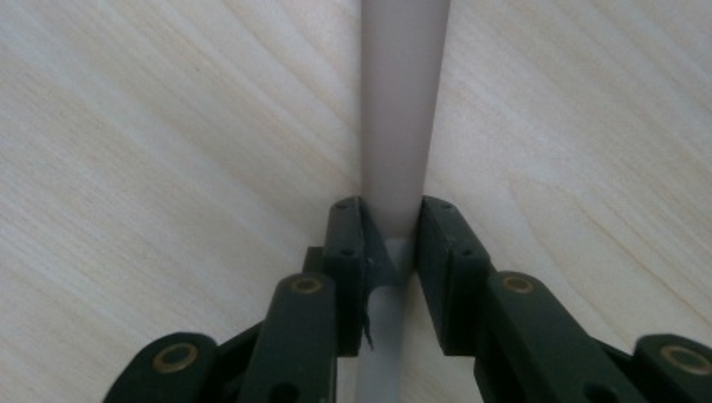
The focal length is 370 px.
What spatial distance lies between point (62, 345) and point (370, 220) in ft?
0.375

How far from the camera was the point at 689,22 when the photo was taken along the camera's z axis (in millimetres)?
109

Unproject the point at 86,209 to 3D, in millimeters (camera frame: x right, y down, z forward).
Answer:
(-85, 3, 114)

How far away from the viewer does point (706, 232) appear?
0.119m

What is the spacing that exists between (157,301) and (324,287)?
7.9 cm

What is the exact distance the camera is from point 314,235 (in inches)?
4.61

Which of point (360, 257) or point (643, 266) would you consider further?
point (643, 266)

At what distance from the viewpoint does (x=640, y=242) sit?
11.9 centimetres

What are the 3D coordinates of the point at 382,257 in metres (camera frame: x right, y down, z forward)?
(0.007, 0.014, 0.092)

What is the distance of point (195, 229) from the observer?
0.116m

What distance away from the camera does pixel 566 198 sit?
11.7 cm

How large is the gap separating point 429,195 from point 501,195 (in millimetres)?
24

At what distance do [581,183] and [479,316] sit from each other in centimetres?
6.9

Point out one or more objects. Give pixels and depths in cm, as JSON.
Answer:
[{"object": "pale handle", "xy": [402, 118], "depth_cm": 8.0}]

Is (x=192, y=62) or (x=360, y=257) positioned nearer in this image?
(x=360, y=257)

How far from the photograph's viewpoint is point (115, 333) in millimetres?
121

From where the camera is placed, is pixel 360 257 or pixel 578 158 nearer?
pixel 360 257

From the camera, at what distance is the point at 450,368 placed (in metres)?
0.124
